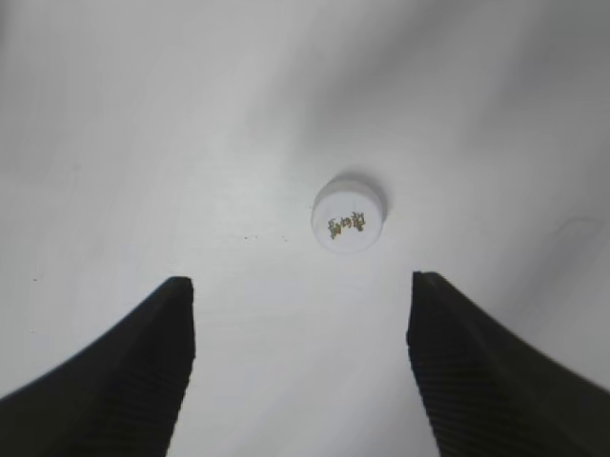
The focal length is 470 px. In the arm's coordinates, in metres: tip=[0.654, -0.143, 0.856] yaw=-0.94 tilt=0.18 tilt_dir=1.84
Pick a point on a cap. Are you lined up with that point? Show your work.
Cap: pixel (347, 220)
Going straight down, the gripper lands at: (323, 230)
Offset right in the picture ~ 0.008 m
Offset up in the picture ~ 0.004 m
Picture right, in the arm's axes = (cos(yaw), sin(yaw)) = (cos(-0.94), sin(-0.94)) = (0.590, -0.808)
Picture up, in the arm's axes = (-sin(yaw), cos(yaw)) = (0.808, 0.590)
Move = offset right * picture right + offset up * picture up = 0.008 * (0.590, -0.808) + 0.004 * (0.808, 0.590) = (0.008, -0.004) m
Target = tip + move = (0.654, -0.143) + (0.008, -0.004) = (0.662, -0.147) m
Length of the move = sqrt(0.008**2 + (-0.004)**2) = 0.009 m
Lined up (within 0.02 m)? 0.009 < 0.02, so yes
